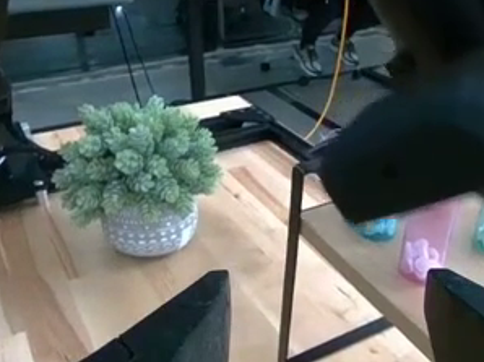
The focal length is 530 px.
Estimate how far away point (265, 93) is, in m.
3.243
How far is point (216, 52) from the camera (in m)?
3.673
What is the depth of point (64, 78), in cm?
349.1
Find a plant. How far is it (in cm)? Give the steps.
Position in the image: (140, 159)
Edge pixels: (57, 171), (217, 149)
Size in the image = sqrt((217 - 57)^2 + (171 - 149)^2) = 162 px
Physical size: about 14.4 cm
Distance from the camera = focal length * physical size / size in the image = 530 * 14.4 / 162 = 47.1 cm
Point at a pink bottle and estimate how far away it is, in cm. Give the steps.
Position in the image: (429, 223)
Edge pixels: (404, 236), (448, 244)
Size in the image = sqrt((448 - 404)^2 + (244 - 236)^2) = 45 px
Physical size: about 2.1 cm
Distance from the camera = focal length * physical size / size in the image = 530 * 2.1 / 45 = 24.7 cm
